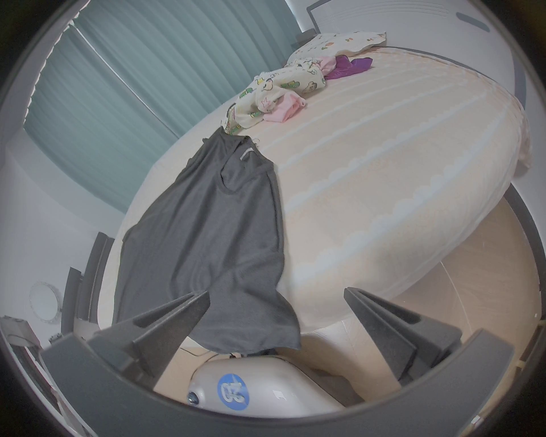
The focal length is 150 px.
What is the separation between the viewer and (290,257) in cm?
14.1

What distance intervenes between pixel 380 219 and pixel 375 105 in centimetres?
24.2

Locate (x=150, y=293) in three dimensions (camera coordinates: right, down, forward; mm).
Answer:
(-237, 144, 215)

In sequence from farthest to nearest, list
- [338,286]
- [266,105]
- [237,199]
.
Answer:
[266,105], [237,199], [338,286]

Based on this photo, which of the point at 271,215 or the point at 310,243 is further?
the point at 271,215

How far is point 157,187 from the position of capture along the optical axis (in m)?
0.55

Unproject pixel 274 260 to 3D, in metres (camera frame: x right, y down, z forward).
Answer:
(0.002, 0.040, 0.141)

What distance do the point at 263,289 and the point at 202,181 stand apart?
0.27 metres

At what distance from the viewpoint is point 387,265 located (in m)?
0.11

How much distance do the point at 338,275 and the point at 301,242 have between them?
0.05 metres

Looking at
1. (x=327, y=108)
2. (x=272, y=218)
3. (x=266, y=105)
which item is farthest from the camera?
(x=266, y=105)

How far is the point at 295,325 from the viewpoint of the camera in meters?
0.12

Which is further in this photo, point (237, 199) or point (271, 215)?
point (237, 199)

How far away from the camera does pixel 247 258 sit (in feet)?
0.52

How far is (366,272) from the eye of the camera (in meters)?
0.11

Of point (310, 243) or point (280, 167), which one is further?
point (280, 167)

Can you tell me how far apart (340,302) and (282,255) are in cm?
7.1

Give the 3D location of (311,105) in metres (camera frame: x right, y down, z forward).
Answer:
(0.091, -0.265, 0.286)

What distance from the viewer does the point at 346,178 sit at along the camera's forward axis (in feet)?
0.51

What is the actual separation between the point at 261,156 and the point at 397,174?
20.9cm

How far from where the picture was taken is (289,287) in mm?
130

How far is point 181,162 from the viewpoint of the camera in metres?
0.53

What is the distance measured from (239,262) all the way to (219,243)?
4.5cm
